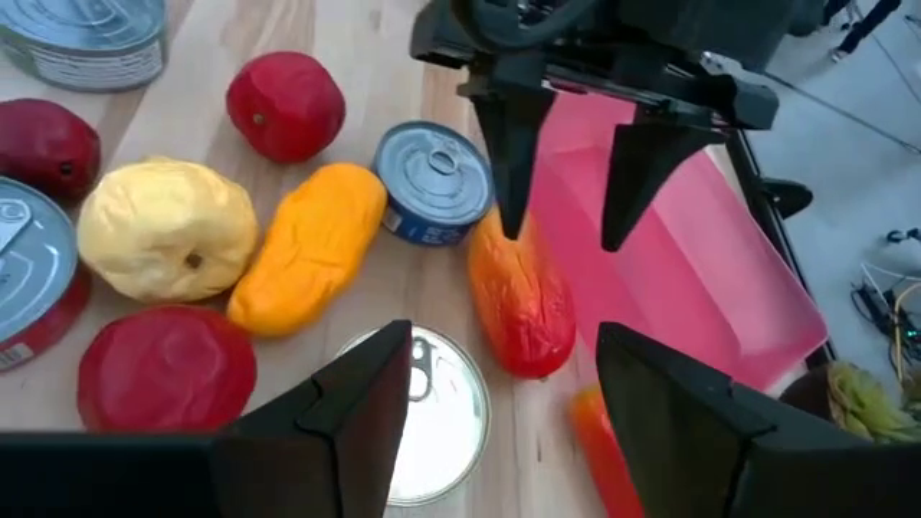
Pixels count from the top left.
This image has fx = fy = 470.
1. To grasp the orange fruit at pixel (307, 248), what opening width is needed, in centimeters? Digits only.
4.9
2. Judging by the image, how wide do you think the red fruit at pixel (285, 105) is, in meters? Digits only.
0.062
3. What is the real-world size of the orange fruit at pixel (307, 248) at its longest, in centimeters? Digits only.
10.8
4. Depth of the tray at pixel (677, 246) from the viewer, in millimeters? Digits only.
443
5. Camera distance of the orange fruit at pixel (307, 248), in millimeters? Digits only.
236
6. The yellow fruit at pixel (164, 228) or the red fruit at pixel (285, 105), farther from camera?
red fruit
